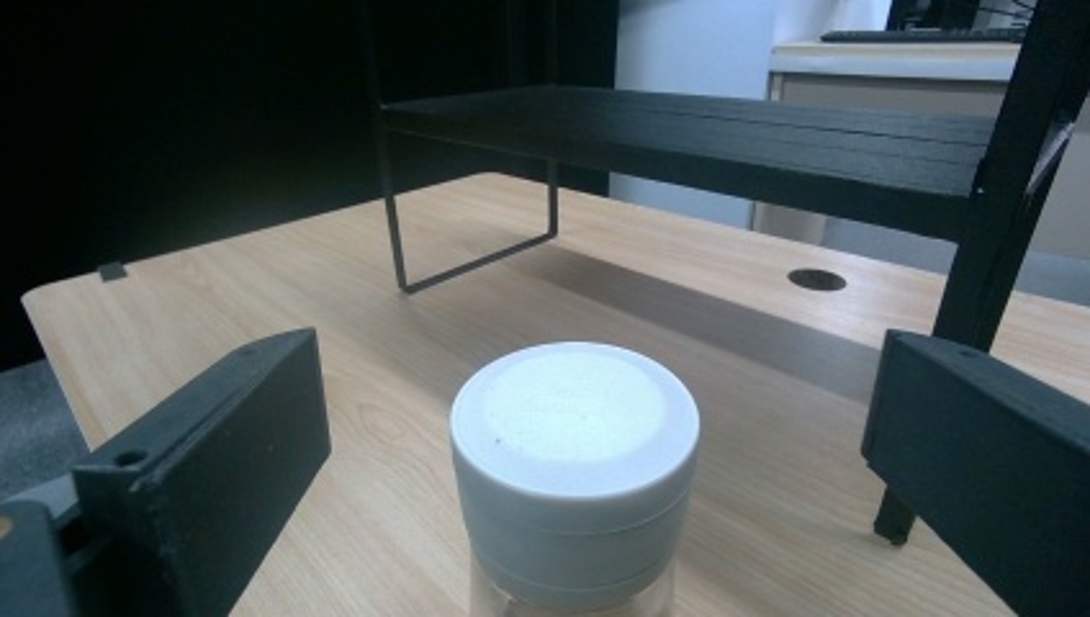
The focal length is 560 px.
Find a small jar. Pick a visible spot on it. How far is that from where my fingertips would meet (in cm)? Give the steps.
Where the fingertips would meet: at (588, 341), depth ≈ 11.2 cm
Small jar: at (574, 417), depth ≈ 12.3 cm
Forward = object depth − fingertip depth = 12.3 − 11.2 = 1.1 cm
Right of the fingertips ≈ -0.2 cm
Down from the fingertips ≈ 1.8 cm
Distance = √(forward² + right² + down²) = √(1.1² + (-0.2)² + 1.8²) = 2.1 cm
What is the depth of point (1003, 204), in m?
0.18
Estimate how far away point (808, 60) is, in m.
1.47
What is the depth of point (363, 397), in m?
0.40
